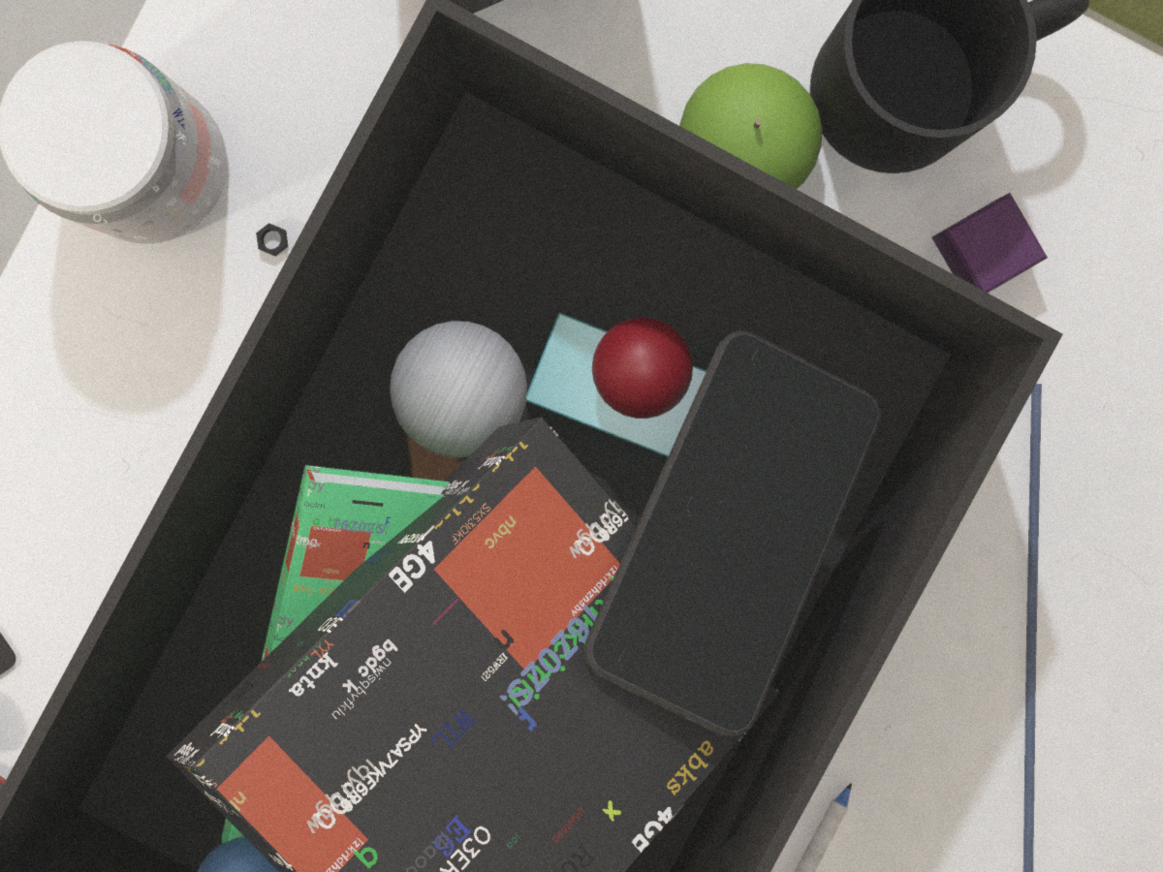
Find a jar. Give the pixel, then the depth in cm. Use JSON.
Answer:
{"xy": [111, 142], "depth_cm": 71.9}

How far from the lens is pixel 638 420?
31.49 inches

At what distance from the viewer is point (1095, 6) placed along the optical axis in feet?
5.602

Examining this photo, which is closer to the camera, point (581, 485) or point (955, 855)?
point (581, 485)

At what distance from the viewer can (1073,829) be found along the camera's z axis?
32.95 inches

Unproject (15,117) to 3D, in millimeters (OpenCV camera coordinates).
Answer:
(-222, -125, 719)

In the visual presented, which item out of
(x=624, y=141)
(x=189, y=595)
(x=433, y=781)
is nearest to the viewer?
(x=433, y=781)

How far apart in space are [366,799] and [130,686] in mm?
192

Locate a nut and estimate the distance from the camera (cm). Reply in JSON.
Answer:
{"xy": [262, 235], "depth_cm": 82.7}

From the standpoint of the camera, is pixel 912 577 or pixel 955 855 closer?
pixel 912 577

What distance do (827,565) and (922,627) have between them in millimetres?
52

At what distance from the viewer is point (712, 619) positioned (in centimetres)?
68.7

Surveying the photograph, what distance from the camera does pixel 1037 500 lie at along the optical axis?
0.831 metres

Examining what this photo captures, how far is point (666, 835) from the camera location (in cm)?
83.4

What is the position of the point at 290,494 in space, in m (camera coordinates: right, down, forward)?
(-0.132, 0.027, 0.832)

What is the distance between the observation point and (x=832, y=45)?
76.2 cm

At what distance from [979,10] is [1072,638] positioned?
285 mm

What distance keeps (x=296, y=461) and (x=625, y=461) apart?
0.149 m

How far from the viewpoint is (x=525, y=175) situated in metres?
0.830
